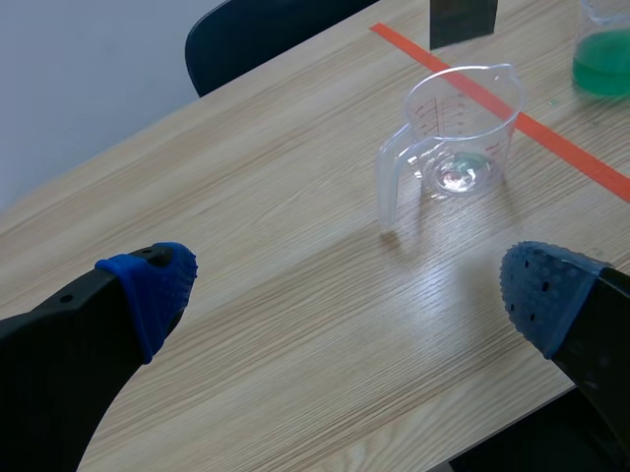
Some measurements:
**Question:** Find which of pixel (x=438, y=393) and pixel (x=108, y=306) lies farther from the camera.
**Answer:** Pixel (x=438, y=393)

**Question:** Find which of pixel (x=61, y=306) and pixel (x=540, y=369) lies farther from the camera.
**Answer:** Pixel (x=540, y=369)

**Question:** Find which of pixel (x=223, y=192) and pixel (x=289, y=28) lies farther from the camera.
**Answer:** Pixel (x=289, y=28)

**Question:** Between pixel (x=223, y=192) and pixel (x=108, y=306), how far is it in inches?
**Answer:** Approximately 16.0 in

**Question:** what is distance of pixel (x=49, y=381) to the camera
Use inches.
**Answer:** Approximately 2.6 in

